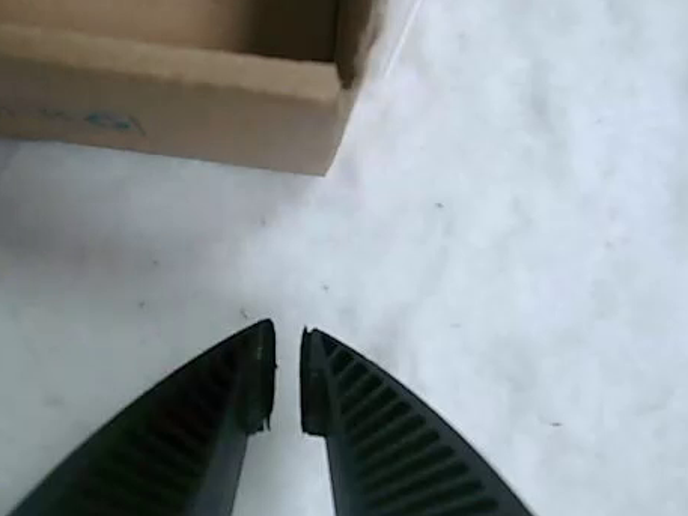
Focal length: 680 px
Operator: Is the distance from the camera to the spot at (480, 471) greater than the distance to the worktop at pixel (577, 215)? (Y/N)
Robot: N
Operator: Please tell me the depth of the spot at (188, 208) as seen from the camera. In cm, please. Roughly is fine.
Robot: 16 cm
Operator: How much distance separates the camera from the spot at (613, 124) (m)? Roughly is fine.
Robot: 0.17 m
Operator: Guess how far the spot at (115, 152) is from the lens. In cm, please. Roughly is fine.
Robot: 16 cm
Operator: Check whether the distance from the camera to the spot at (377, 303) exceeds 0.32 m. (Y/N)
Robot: N
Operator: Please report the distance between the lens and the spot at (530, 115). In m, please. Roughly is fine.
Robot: 0.17 m
